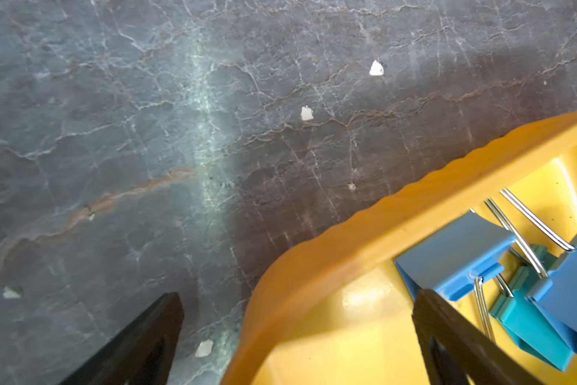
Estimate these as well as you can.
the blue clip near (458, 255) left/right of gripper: right
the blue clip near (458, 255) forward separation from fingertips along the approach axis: 25 millimetres
